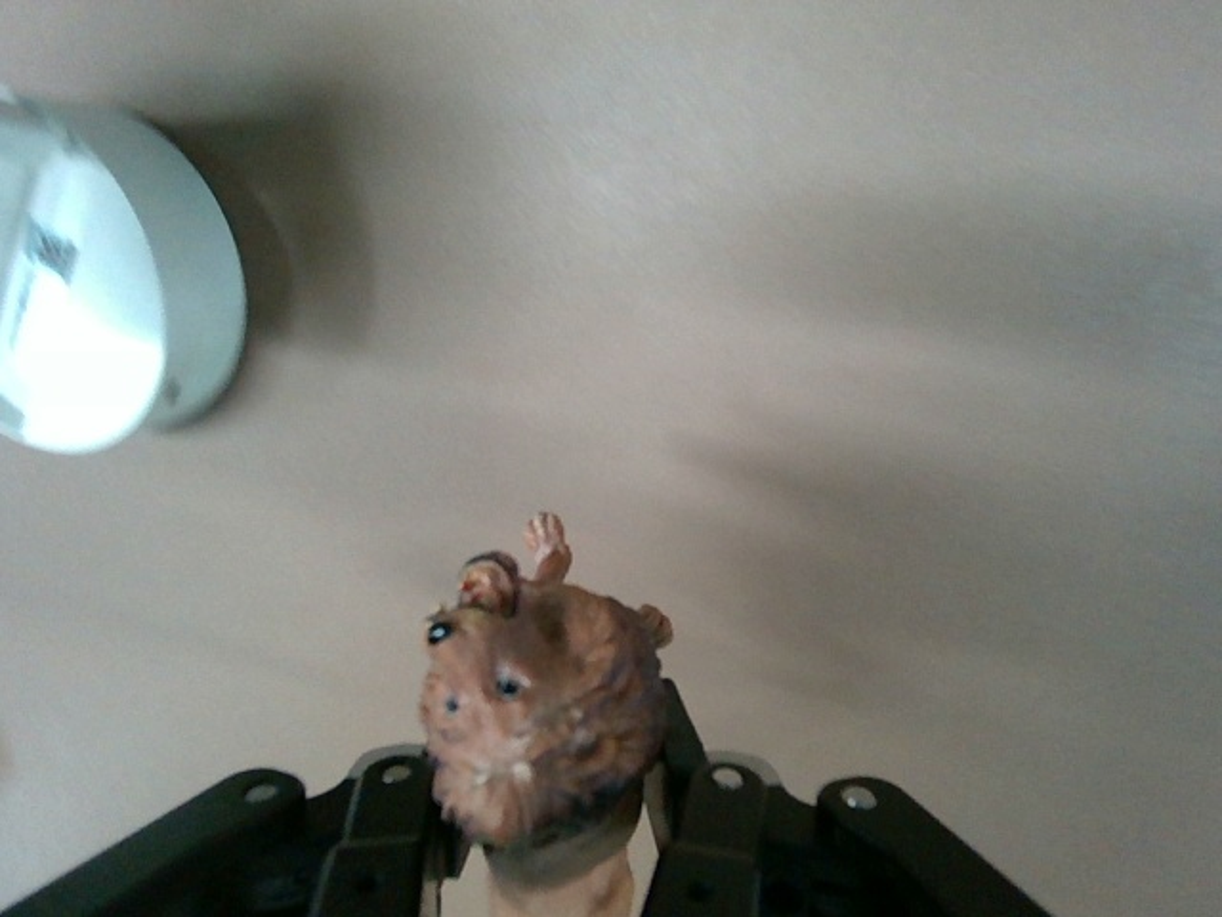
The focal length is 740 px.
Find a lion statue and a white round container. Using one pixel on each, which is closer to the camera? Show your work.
Lion statue: pixel (545, 707), depth ~ 10.1 cm
White round container: pixel (107, 279), depth ~ 23.5 cm
Compare the depths: 10.1 < 23.5
Closer to the camera: lion statue
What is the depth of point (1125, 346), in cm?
20.3
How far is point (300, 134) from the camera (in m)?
0.242
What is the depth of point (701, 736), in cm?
27.7
